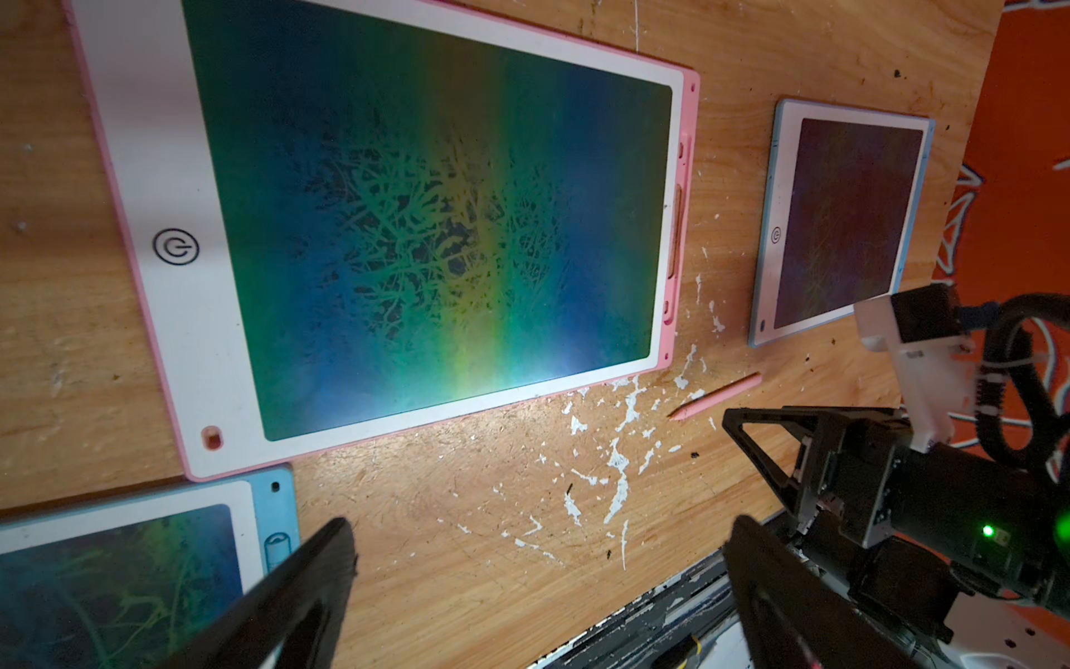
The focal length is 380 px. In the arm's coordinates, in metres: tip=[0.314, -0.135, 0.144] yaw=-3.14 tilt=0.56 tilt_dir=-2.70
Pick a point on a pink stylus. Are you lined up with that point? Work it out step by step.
Pink stylus: pixel (748, 382)
Spot straight below the gripper: (424, 377)
Gap right in the image: about 0.289 m
Gap up in the image: about -0.059 m
Image right, in the arm's axes = (cos(yaw), sin(yaw)) = (cos(-3.14), sin(-3.14)) = (-1.000, -0.002)
Image up, in the arm's axes = (-sin(yaw), cos(yaw)) = (0.002, -1.000)
Move = gap right * image right + gap up * image up = 0.289 * (-1.000, -0.002) + (-0.059) * (0.002, -1.000) = (-0.289, 0.058) m
New position = tip + move = (0.314, -0.135) + (-0.289, 0.058) = (0.025, -0.077) m
Distance to move = sqrt((-0.289)^2 + 0.058^2) = 0.295 m
Lined up (within 0.02 m)? 0.295 >= 0.02, so no
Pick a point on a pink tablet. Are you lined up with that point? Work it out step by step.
Pink tablet: pixel (403, 179)
Spot straight below the gripper: (424, 377)
Gap right in the image: about -0.003 m
Gap up in the image: about 0.092 m
Image right, in the arm's axes = (cos(yaw), sin(yaw)) = (cos(-3.14), sin(-3.14)) = (-1.000, -0.002)
Image up, in the arm's axes = (-sin(yaw), cos(yaw)) = (0.002, -1.000)
Move = gap right * image right + gap up * image up = -0.003 * (-1.000, -0.002) + 0.092 * (0.002, -1.000) = (0.003, -0.092) m
New position = tip + move = (0.314, -0.135) + (0.003, -0.092) = (0.317, -0.227) m
Distance to move = sqrt(0.003^2 + (-0.092)^2) = 0.092 m
Lined up (within 0.02 m)? 0.092 >= 0.02, so no
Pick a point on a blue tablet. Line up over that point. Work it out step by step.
Blue tablet: pixel (120, 575)
Spot straight below the gripper: (424, 377)
Gap right in the image: about -0.127 m
Gap up in the image: about -0.058 m
Image right, in the arm's axes = (cos(yaw), sin(yaw)) = (cos(-3.14), sin(-3.14)) = (-1.000, -0.002)
Image up, in the arm's axes = (-sin(yaw), cos(yaw)) = (0.002, -1.000)
Move = gap right * image right + gap up * image up = -0.127 * (-1.000, -0.002) + (-0.058) * (0.002, -1.000) = (0.127, 0.058) m
New position = tip + move = (0.314, -0.135) + (0.127, 0.058) = (0.441, -0.077) m
Distance to move = sqrt(0.127^2 + 0.058^2) = 0.140 m
Lined up before the move (within 0.02 m)? 0.140 >= 0.02, so no
